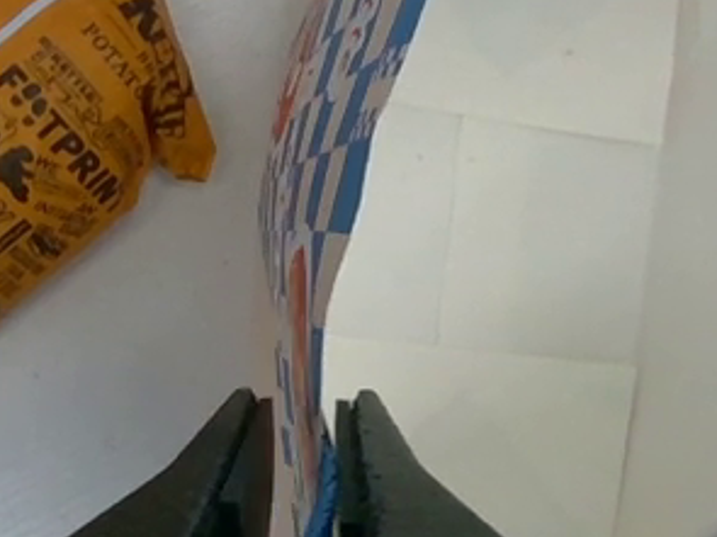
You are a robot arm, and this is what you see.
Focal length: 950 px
### At what distance from the camera does the spot at <100, 409> appear? A rough figure will do. Write numbers in words.
thirty-seven centimetres

### If I'm looking through this camera, how far away is the spot at <606, 6>? A rough figure will do. Write numbers in words.
forty-two centimetres

### How far is the spot at <154, 275> from me, looking through this camera? A rough figure will do. Write numbers in words.
thirty-seven centimetres

### What distance separates the spot at <159, 71> from the camera? A rough figure will do. Write numbers in words.
thirty-one centimetres

### what's the real distance the spot at <249, 239> to the spot at <363, 511>
A rough figure will do. Write numbers in words.
twenty-nine centimetres

